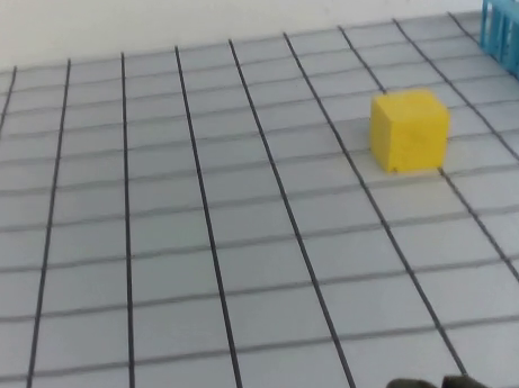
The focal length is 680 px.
1. In this image, is the cube at <408, 131> narrower than 7 cm? True or false?
True.
